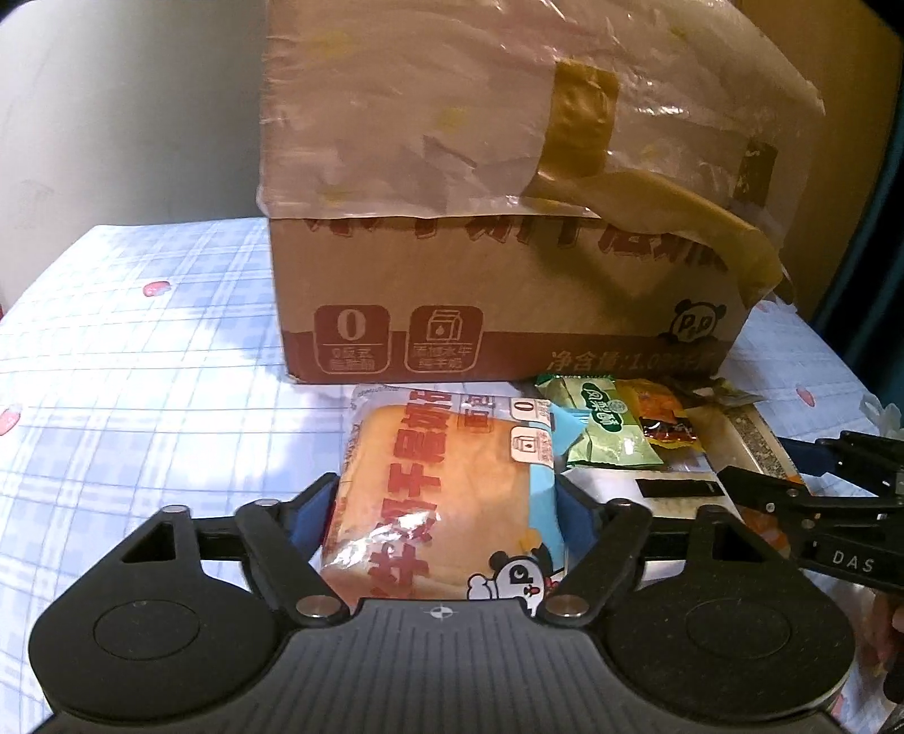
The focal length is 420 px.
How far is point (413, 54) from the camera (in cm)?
11.4
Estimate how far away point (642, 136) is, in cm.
14.2
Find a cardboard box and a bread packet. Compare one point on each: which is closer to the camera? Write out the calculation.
Cardboard box: pixel (394, 299), depth ≈ 18.8 cm
Bread packet: pixel (447, 493), depth ≈ 12.9 cm
Compare the depths: 12.9 < 18.8
Answer: bread packet
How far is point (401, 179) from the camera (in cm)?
14.8
